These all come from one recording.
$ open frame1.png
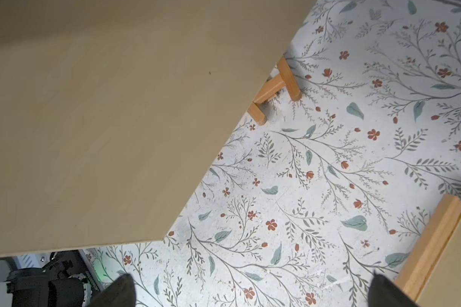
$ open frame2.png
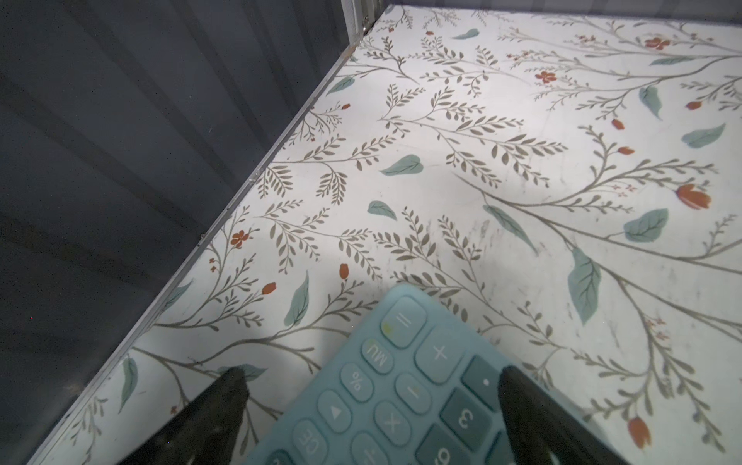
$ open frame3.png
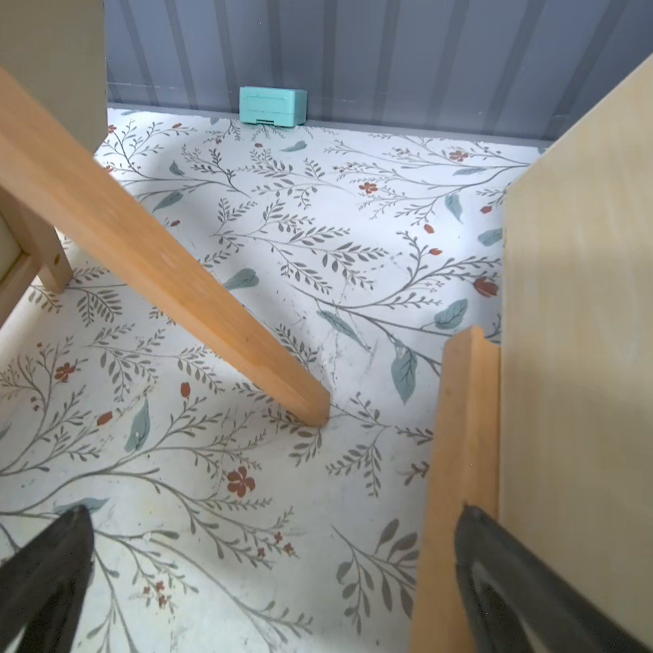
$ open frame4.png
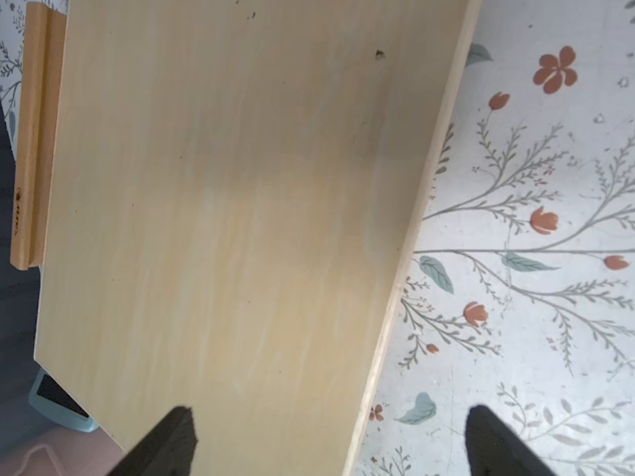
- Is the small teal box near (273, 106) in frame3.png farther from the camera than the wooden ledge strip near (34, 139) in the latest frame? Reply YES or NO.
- YES
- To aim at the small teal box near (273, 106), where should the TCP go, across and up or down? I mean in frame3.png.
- Left 0.8 cm, up 10.3 cm
